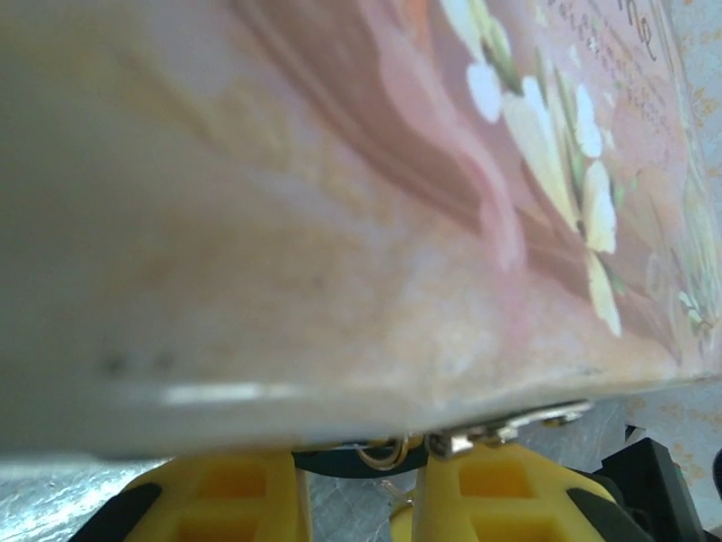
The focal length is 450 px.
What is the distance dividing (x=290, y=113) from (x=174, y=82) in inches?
0.52

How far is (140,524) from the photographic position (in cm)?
5.5

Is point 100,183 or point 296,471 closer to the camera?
point 100,183

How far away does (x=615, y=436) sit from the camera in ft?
1.601

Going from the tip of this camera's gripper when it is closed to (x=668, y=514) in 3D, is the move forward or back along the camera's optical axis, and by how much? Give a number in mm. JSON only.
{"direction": "forward", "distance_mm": 55}

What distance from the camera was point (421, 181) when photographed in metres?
0.063

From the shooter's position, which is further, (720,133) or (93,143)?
(720,133)

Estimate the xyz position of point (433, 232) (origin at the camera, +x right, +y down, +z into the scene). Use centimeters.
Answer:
(1.1, -0.6, 6.4)

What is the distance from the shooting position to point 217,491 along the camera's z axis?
0.210ft

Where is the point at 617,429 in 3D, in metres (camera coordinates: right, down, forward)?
(0.295, 0.177, 0.495)

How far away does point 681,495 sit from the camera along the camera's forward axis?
0.156m

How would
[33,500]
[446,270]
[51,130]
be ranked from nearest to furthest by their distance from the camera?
[51,130] → [446,270] → [33,500]

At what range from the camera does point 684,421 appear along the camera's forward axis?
525 mm

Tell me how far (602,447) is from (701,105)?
0.386 meters

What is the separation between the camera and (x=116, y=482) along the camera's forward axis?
0.128 meters

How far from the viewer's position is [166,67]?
48 millimetres

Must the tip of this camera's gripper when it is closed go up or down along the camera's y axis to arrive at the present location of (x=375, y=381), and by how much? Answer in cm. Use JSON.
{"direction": "up", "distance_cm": 2.1}

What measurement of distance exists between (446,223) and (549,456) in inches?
14.34

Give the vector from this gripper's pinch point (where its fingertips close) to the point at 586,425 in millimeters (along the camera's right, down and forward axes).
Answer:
(219, 112, 328)

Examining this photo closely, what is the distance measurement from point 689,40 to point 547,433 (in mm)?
455

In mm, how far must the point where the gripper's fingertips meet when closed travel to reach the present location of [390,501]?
147

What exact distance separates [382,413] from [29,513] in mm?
114

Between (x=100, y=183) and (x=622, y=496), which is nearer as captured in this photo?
(x=100, y=183)

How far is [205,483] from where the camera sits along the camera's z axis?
2.54 inches

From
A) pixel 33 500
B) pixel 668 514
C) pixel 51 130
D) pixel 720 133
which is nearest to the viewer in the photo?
pixel 51 130

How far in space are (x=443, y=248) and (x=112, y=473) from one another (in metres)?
0.121

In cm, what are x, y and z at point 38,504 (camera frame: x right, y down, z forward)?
(-8.3, 6.1, 11.5)
